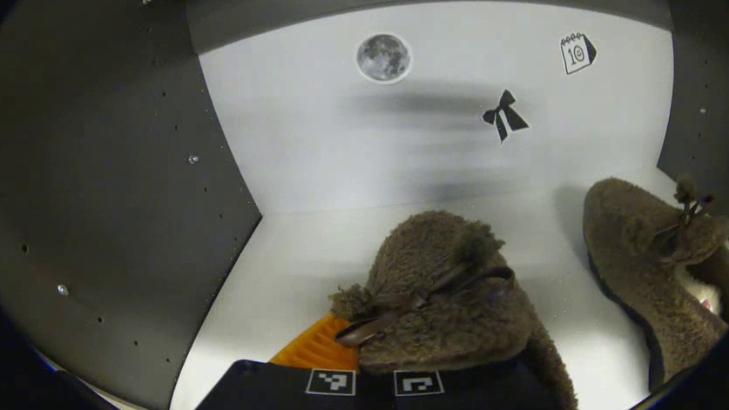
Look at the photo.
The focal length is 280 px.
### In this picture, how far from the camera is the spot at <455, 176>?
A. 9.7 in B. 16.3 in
A

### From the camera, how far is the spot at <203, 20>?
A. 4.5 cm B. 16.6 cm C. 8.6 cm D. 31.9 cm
B

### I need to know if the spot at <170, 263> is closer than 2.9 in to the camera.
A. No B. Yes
A

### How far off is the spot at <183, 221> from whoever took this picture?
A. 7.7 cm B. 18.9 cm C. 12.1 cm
B

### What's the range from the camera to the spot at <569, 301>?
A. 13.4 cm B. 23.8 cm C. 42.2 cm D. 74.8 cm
A

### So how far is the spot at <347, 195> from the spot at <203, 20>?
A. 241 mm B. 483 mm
A

